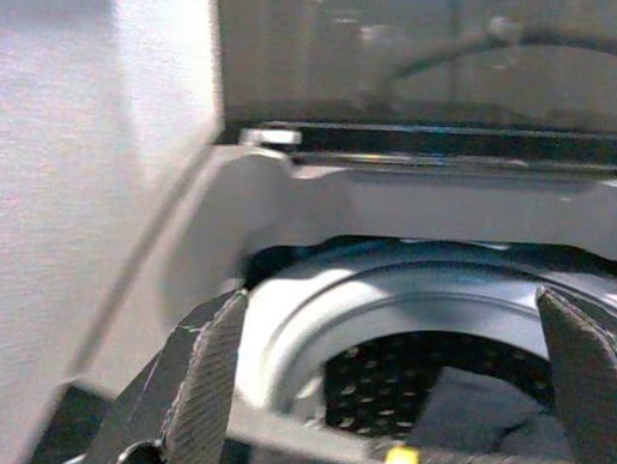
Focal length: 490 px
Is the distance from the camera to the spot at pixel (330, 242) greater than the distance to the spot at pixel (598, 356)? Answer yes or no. Yes
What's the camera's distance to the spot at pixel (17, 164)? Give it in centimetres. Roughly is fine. 42
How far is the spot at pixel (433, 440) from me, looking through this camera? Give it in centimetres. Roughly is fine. 44
